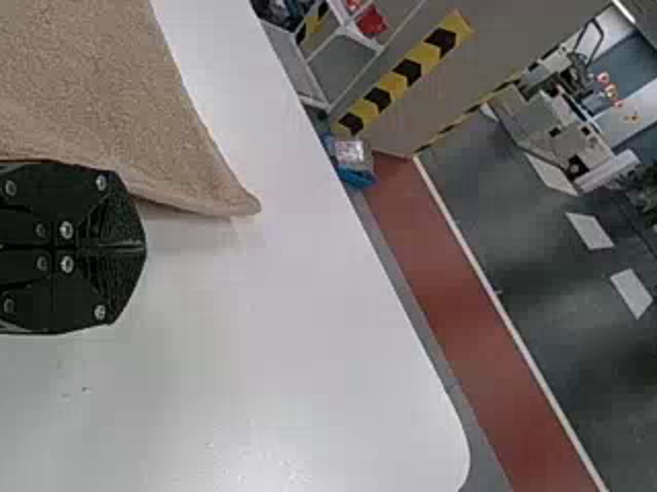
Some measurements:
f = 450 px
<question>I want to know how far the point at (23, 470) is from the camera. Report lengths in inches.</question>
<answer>6.2 inches</answer>
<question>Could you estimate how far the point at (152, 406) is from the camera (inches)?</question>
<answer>8.0 inches</answer>
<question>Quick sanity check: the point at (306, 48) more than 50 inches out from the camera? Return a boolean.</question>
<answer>True</answer>
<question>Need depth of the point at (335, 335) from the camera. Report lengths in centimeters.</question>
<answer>31.6 centimeters</answer>
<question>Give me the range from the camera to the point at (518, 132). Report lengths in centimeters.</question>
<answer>627.8 centimeters</answer>
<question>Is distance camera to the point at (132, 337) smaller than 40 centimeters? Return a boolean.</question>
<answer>True</answer>
